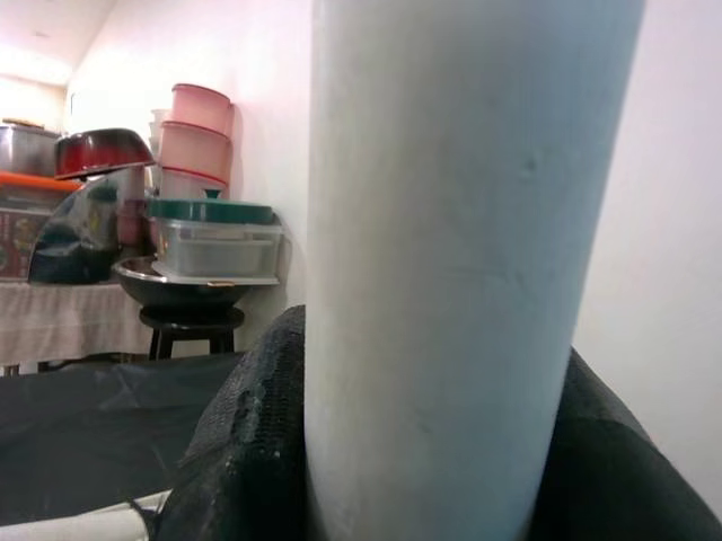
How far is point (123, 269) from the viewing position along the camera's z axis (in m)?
1.087

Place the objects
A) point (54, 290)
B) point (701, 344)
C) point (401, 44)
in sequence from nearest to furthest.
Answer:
1. point (401, 44)
2. point (701, 344)
3. point (54, 290)

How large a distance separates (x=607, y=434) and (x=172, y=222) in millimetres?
1089

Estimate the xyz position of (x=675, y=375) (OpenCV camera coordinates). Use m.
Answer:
(0.359, 0.120, 0.532)

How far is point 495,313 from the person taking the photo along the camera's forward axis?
56mm

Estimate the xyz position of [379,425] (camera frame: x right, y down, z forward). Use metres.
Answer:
(0.002, 0.018, 0.054)

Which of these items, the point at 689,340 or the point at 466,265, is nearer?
the point at 466,265

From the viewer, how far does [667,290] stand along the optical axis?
54.0 cm

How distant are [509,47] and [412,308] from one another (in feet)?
0.103

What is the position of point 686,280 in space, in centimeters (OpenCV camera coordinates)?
(36.8, 0.8, 52.6)

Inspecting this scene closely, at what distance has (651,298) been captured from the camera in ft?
1.816

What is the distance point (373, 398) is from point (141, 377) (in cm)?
80.9

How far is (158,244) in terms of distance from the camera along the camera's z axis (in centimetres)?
114.9

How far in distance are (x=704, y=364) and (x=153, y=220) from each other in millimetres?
1108

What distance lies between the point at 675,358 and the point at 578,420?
579mm

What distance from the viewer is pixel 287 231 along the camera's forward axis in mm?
1173

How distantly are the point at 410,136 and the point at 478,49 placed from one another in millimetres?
12

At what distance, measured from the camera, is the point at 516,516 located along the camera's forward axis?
5.9 centimetres

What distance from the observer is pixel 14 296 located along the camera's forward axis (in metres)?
1.134

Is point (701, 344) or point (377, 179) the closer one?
point (377, 179)

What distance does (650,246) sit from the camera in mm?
555

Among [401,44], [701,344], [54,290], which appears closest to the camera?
[401,44]

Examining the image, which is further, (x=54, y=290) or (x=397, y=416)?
(x=54, y=290)
